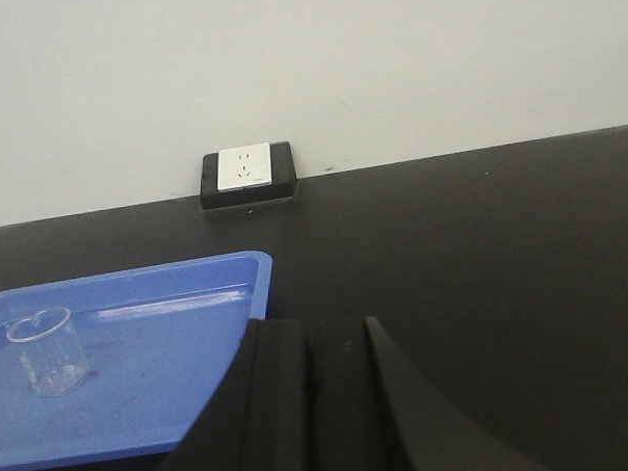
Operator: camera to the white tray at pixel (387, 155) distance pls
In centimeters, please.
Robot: not found
Operator: At which pixel can you see a blue tray, and how far away, in centimeters?
Robot: (175, 352), 46.3 cm
